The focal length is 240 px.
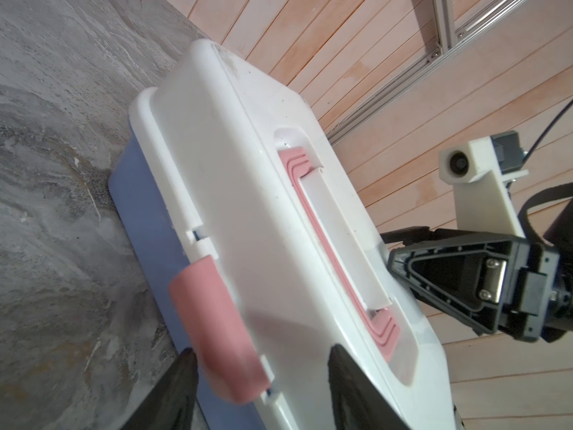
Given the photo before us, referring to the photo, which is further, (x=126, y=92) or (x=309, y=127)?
(x=126, y=92)

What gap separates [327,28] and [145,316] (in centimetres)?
65.6

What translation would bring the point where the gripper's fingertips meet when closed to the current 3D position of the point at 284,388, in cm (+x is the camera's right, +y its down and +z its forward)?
(0.9, 2.5, 2.3)

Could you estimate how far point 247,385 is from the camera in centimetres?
8.8

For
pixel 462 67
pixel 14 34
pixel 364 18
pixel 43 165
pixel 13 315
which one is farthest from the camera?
pixel 462 67

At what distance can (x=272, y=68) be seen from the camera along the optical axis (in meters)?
0.60

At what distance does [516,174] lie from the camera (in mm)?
217

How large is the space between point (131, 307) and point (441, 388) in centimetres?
20.5

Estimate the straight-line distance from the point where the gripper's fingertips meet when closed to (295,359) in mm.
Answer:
25

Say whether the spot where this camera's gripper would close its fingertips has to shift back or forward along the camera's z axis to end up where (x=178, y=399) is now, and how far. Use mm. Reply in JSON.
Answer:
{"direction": "back", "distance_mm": 24}

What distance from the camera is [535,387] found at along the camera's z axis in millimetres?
554

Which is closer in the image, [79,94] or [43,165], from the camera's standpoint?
[43,165]

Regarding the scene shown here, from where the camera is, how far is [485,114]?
675 millimetres

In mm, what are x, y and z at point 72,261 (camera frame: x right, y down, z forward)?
(-134, 27, 137)

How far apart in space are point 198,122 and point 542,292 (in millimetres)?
246

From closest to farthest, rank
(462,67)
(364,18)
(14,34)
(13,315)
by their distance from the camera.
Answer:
(13,315)
(14,34)
(364,18)
(462,67)

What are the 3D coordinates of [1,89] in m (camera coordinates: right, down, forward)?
(-0.194, -0.081, 0.147)

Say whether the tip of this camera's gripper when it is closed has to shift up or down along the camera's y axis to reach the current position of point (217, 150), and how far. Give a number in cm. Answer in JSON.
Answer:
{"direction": "up", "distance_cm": 8.3}

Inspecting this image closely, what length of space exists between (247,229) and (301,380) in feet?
0.23

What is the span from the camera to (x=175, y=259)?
14.1 cm

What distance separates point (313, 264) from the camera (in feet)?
0.35

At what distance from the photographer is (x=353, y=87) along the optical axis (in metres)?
0.76

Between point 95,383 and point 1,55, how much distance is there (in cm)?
22.2

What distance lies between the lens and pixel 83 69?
20.4 centimetres

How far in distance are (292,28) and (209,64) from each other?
21.01 inches

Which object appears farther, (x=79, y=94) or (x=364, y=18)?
(x=364, y=18)

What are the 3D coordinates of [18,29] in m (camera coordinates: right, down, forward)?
(-0.212, -0.138, 0.174)
